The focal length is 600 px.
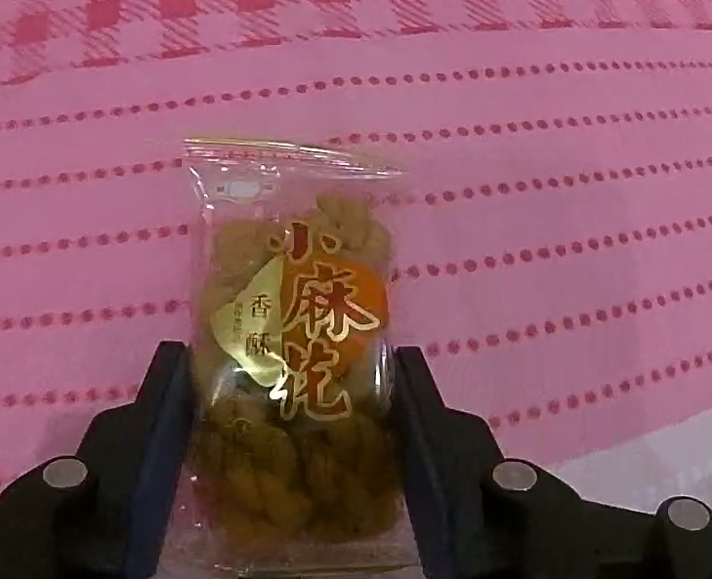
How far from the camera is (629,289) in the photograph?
0.512 ft

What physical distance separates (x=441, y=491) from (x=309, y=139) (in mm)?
108

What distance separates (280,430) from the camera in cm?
10.9

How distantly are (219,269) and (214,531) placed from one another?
5.4 cm

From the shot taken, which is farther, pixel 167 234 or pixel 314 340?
pixel 167 234

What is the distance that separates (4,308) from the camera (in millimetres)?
135

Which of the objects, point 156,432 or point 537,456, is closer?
point 156,432

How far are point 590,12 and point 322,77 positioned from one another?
0.353 feet

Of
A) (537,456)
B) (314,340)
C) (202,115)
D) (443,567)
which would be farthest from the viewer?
(202,115)

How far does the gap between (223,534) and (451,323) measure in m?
0.074

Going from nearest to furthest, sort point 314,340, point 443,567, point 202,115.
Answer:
1. point 443,567
2. point 314,340
3. point 202,115

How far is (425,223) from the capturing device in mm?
156

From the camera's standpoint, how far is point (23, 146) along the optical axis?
5.91 inches

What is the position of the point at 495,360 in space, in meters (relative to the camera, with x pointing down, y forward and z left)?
(0.018, 0.145, -0.035)

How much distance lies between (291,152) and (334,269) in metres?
0.044

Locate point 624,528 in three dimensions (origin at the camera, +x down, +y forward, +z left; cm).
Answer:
(3.5, 7.6, -3.9)

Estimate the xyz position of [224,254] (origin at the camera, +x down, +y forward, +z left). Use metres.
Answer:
(-0.007, 0.127, 0.028)

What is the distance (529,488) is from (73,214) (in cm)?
12.8

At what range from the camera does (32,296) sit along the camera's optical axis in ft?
0.450

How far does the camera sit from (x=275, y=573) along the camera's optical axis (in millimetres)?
106

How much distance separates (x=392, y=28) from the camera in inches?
7.00

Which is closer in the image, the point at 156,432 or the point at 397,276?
the point at 156,432

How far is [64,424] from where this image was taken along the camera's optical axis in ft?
0.420
